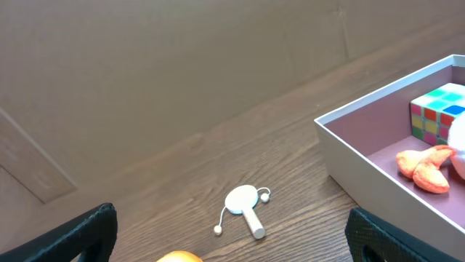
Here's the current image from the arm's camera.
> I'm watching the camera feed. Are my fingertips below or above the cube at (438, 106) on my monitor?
Below.
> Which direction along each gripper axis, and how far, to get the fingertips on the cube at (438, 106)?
0.241 meters right / 0.022 meters down / 0.190 meters forward.
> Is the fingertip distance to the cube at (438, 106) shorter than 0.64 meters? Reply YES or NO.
YES.
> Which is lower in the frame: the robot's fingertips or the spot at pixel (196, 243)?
The spot at pixel (196, 243).
